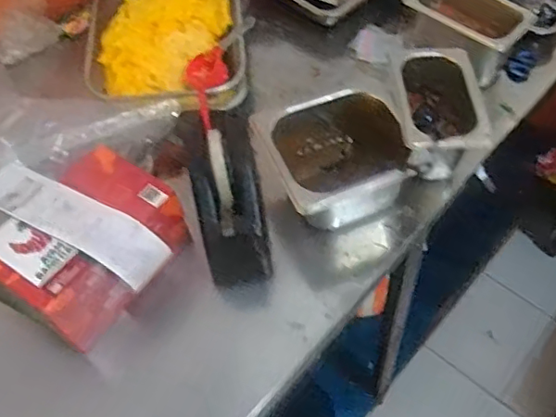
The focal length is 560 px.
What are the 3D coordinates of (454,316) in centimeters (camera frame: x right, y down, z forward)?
(48.7, 29.8, 147.7)

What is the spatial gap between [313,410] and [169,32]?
2.587 feet

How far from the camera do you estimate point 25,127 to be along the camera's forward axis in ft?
2.283

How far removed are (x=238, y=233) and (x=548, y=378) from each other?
1194mm

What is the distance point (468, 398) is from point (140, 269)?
3.391 ft

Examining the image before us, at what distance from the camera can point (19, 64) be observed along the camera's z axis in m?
0.890

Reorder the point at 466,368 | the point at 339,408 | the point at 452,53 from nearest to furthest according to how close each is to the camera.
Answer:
the point at 452,53, the point at 339,408, the point at 466,368

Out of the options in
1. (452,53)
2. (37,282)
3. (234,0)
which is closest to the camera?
(37,282)

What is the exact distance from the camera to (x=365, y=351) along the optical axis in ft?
4.067

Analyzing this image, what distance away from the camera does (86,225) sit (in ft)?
1.981

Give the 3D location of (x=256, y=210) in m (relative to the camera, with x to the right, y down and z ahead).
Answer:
(-0.023, 0.003, 0.656)

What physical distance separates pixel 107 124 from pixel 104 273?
20.0 cm

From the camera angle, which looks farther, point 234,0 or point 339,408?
point 339,408

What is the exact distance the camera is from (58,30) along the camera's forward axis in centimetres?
92.6

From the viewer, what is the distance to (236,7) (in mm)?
904

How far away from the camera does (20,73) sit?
0.899m

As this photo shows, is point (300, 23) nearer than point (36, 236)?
No

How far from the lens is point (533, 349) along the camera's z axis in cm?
143.1

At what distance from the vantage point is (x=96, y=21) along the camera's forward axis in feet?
3.029

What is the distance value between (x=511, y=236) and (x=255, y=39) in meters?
0.917

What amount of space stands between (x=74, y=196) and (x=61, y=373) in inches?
13.10

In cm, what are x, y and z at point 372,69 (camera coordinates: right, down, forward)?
(15.1, -22.2, 88.8)

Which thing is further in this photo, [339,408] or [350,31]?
[339,408]
